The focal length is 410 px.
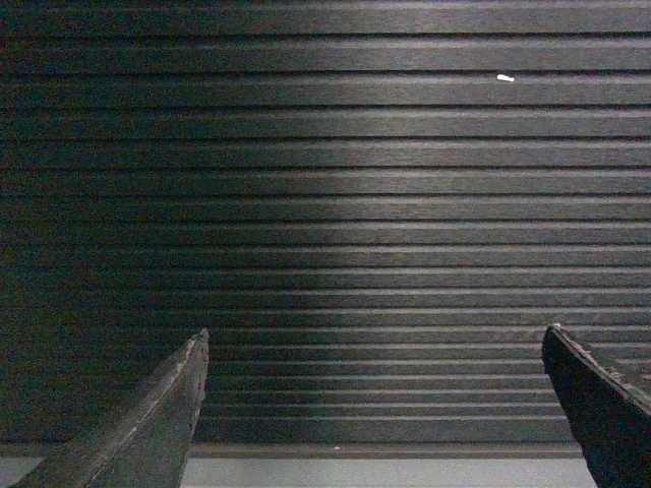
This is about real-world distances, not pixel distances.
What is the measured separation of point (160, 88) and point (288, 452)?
41.4cm

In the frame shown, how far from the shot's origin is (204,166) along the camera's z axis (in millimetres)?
307

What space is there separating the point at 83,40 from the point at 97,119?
1.97 inches

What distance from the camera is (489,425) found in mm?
468

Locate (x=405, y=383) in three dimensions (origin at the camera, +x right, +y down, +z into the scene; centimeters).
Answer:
(7.5, 13.9, 43.5)

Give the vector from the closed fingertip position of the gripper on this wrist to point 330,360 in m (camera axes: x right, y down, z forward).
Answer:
(-0.013, 0.087, 0.317)

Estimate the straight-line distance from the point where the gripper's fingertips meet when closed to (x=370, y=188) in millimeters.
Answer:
230

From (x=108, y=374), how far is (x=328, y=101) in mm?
350

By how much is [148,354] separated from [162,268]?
107 mm

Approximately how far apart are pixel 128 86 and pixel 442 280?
285 mm

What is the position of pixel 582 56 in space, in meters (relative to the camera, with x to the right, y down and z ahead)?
(0.163, -0.129, 0.271)

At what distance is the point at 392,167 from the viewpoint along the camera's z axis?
1.026 feet

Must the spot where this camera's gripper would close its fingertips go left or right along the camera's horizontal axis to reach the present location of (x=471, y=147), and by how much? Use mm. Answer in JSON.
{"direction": "right", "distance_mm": 92}

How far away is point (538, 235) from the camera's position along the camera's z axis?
1.120 ft

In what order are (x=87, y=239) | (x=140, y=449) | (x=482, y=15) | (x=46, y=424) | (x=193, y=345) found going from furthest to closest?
(x=46, y=424)
(x=87, y=239)
(x=482, y=15)
(x=193, y=345)
(x=140, y=449)

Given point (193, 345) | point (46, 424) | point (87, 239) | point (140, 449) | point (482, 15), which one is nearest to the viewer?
point (140, 449)

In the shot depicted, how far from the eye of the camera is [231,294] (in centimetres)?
37.1

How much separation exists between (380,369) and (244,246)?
0.19 meters

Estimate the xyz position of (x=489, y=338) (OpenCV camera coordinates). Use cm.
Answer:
(15.1, 8.3, 40.0)

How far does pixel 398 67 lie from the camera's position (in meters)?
0.27

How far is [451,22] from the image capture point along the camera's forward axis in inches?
10.28

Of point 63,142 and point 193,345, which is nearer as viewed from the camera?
point 193,345

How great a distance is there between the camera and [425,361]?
0.42m

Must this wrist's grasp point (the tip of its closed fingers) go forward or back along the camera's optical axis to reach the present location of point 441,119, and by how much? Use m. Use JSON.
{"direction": "forward", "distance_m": 0.189}

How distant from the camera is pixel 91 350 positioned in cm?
40.4

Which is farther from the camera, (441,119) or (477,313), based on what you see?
(477,313)
